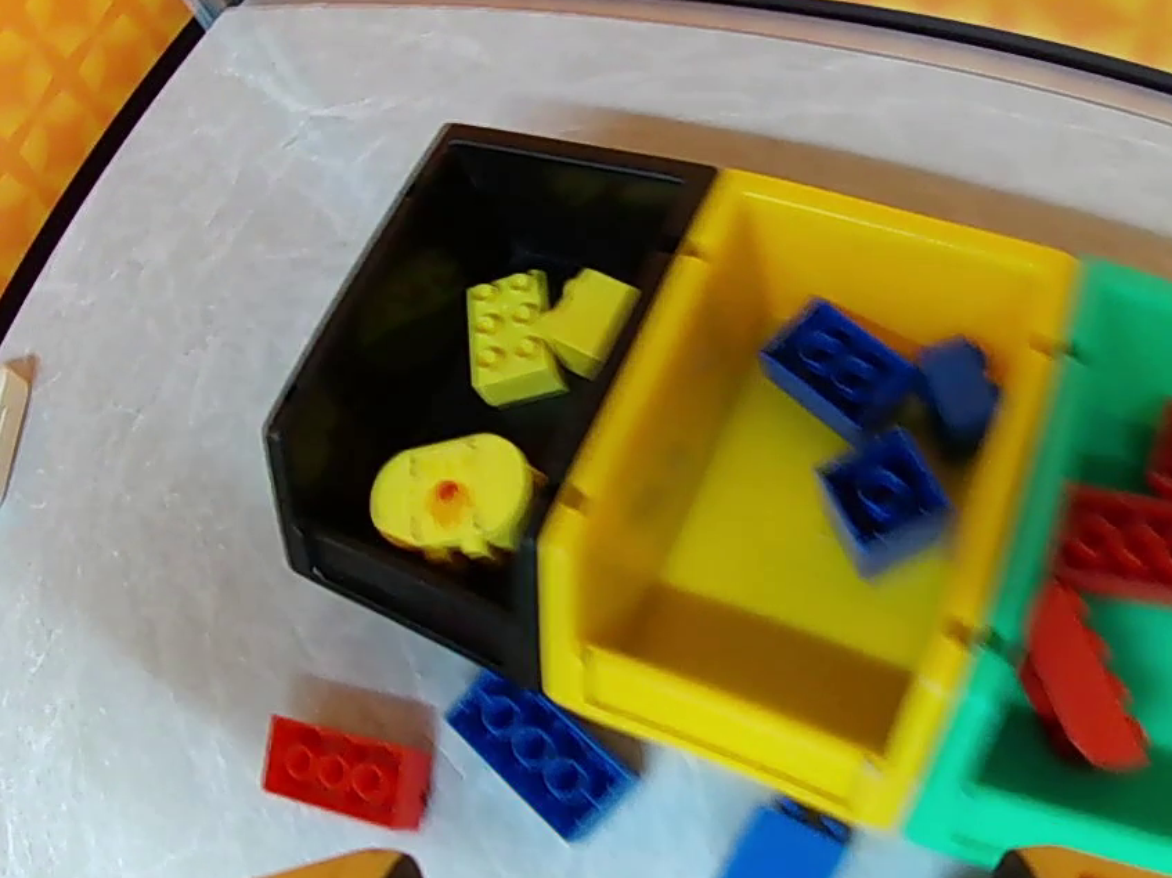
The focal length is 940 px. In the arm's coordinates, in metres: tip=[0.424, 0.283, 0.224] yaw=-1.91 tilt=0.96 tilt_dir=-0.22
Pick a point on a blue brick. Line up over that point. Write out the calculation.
Blue brick: pixel (518, 732)
Where the gripper would land: (797, 857)
Gap right in the picture ≈ -0.092 m
Gap up in the picture ≈ 0.043 m
Picture right, in the arm's axes = (cos(yaw), sin(yaw)) = (cos(-1.91), sin(-1.91)) = (-0.333, -0.943)
Picture up, in the arm's axes = (-sin(yaw), cos(yaw)) = (0.943, -0.333)
Move = gap right * picture right + gap up * picture up = -0.092 * (-0.333, -0.943) + 0.043 * (0.943, -0.333) = (0.071, 0.072) m
Goal = tip + move = (0.424, 0.283) + (0.071, 0.072) = (0.495, 0.355) m
Length of the move = sqrt(0.071^2 + 0.072^2) = 0.101 m
Already lined up (within 0.02 m)? 0.101 >= 0.02, so no
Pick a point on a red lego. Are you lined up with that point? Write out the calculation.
Red lego: pixel (377, 781)
Where the gripper would land: (797, 857)
Gap right in the picture ≈ -0.151 m
Gap up in the picture ≈ 0.023 m
Picture right, in the arm's axes = (cos(yaw), sin(yaw)) = (cos(-1.91), sin(-1.91)) = (-0.333, -0.943)
Picture up, in the arm's axes = (-sin(yaw), cos(yaw)) = (0.943, -0.333)
Move = gap right * picture right + gap up * picture up = -0.151 * (-0.333, -0.943) + 0.023 * (0.943, -0.333) = (0.072, 0.135) m
Goal = tip + move = (0.424, 0.283) + (0.072, 0.135) = (0.496, 0.418) m
Length of the move = sqrt(0.072^2 + 0.135^2) = 0.153 m
Lined up (within 0.02 m)? 0.153 >= 0.02, so no
